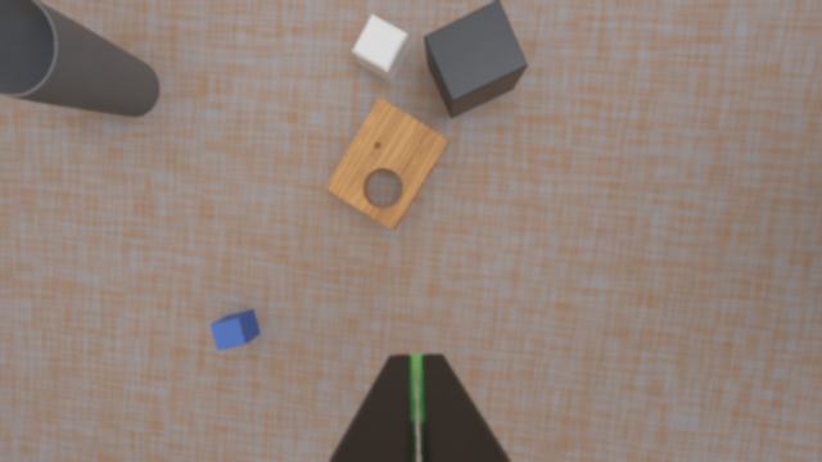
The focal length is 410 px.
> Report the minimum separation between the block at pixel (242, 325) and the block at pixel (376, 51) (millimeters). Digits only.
180
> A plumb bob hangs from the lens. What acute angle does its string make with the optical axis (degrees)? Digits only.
6
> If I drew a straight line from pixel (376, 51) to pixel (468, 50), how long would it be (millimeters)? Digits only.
58
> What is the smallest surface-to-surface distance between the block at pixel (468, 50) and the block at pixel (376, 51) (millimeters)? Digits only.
14
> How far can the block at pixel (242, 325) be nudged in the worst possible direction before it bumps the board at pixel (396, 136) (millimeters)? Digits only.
100
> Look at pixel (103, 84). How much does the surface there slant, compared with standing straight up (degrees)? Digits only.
4
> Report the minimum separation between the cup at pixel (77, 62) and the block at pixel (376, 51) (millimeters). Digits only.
136
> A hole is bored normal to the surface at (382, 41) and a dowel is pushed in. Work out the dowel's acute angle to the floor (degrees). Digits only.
90
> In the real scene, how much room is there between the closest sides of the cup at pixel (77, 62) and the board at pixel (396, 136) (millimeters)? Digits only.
133
